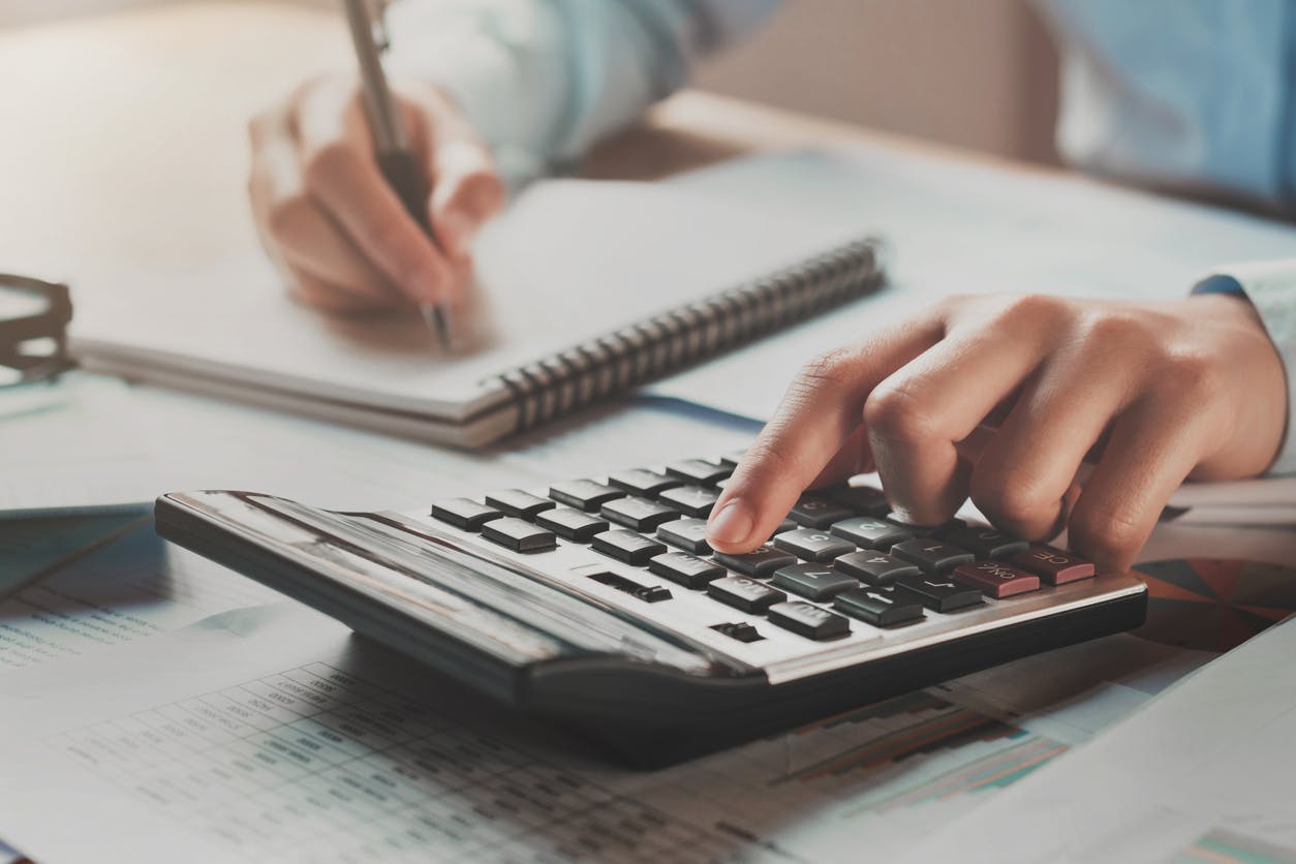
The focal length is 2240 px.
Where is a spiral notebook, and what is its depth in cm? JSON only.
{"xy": [512, 329], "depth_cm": 66.4}
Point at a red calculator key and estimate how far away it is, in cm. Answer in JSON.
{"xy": [995, 579], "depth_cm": 45.9}
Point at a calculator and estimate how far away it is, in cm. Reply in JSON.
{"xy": [669, 602], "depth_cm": 44.8}
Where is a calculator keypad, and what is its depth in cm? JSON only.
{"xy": [774, 578], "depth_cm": 45.8}
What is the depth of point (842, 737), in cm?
42.6
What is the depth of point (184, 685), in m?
0.454
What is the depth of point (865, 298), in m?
0.722
